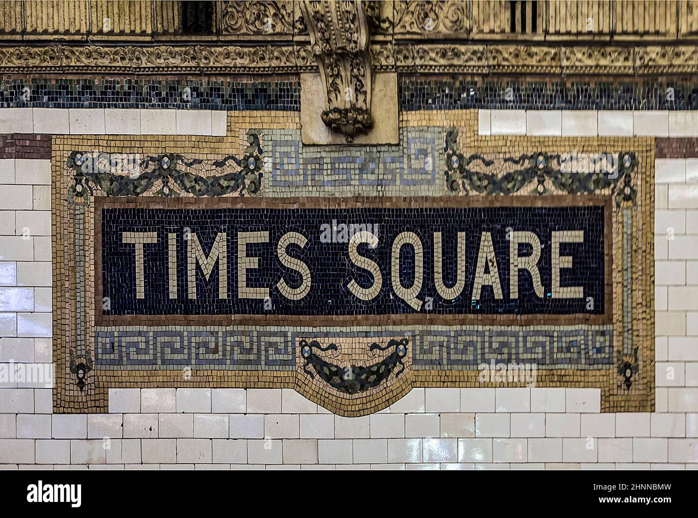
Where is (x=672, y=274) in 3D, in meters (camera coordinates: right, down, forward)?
(1.93, 0.09, 3.30)

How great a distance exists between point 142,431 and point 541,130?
2998 millimetres

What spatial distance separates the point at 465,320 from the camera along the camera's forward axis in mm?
3314

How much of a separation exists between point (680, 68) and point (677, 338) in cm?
160

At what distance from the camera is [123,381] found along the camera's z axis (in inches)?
131

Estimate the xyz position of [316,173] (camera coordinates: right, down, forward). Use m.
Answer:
(-0.20, -0.51, 3.32)

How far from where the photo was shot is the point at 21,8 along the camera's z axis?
3.29 m

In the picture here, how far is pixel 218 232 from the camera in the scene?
333 centimetres

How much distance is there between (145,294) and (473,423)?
212 centimetres

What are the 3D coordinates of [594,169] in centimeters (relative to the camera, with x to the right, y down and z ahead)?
(147, -53, 330)

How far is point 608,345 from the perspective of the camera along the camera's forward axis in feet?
10.8

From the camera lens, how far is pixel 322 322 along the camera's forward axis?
3.33 metres

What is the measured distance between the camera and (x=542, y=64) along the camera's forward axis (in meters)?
3.27

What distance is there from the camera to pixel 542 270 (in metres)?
3.31

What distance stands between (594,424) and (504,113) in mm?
1936

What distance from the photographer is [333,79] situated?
3.23 meters

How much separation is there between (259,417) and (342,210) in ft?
4.40

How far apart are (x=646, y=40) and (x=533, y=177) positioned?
104cm
